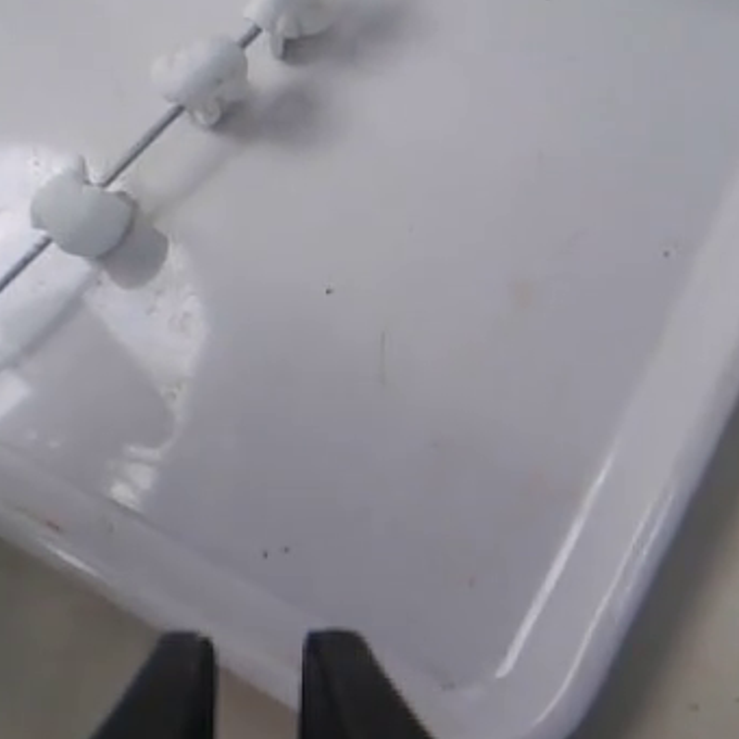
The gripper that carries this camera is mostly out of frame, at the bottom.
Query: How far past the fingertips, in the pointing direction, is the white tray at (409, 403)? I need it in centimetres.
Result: 12.5 cm.
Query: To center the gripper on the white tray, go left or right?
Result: Right.
